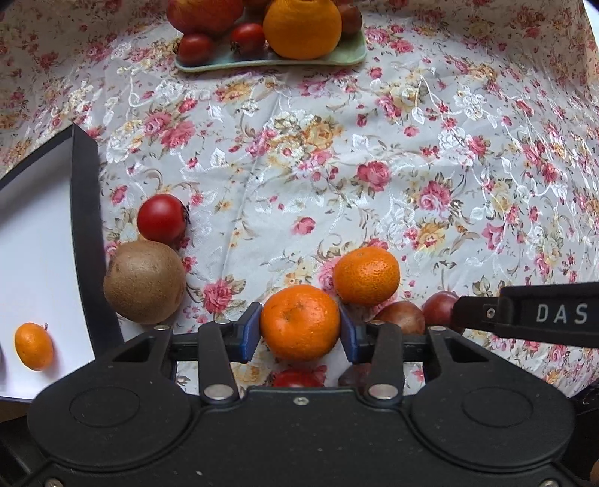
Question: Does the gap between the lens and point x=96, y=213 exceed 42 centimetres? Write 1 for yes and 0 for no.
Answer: 0

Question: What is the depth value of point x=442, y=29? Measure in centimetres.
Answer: 23.9 centimetres

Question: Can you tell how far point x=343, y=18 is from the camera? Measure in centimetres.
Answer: 19.2 centimetres

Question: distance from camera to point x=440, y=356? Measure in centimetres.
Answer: 7.4 centimetres

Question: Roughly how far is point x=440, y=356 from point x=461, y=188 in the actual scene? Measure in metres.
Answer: 0.169 metres

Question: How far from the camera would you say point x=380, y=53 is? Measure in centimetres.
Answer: 22.5 centimetres

